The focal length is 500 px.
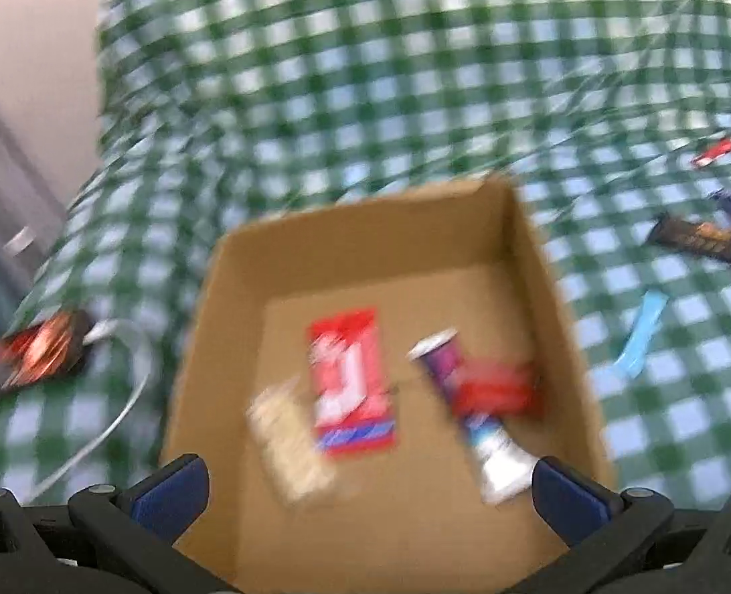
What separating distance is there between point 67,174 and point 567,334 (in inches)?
41.06

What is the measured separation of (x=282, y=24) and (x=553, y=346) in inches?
21.43

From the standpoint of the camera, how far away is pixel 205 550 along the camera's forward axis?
30.9 cm

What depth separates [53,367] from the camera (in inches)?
13.54

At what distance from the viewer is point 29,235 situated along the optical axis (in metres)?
0.72

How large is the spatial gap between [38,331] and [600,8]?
0.78 metres

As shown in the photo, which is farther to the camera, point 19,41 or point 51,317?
point 19,41

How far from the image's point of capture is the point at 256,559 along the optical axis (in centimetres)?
33.8

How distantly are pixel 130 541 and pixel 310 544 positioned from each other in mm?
303

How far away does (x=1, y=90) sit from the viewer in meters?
0.76

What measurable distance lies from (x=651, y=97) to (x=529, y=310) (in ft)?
1.49

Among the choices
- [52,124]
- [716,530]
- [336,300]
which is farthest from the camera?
[52,124]

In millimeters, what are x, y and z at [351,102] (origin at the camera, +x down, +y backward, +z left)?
(-272, -657, 21)

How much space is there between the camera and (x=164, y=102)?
2.101ft

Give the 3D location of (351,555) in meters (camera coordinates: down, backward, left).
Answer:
(0.185, -0.325, 0.011)

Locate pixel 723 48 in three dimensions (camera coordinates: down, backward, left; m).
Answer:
(-0.403, -0.554, -0.549)

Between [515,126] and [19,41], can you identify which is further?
[19,41]

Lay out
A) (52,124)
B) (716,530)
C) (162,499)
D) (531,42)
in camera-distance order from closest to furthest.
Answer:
(716,530)
(162,499)
(531,42)
(52,124)

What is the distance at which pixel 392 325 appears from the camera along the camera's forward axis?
1.521 feet

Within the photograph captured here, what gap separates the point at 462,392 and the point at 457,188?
17.9cm

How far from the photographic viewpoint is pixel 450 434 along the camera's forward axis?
1.224ft

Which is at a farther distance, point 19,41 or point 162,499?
point 19,41

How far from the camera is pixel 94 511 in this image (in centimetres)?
7.8
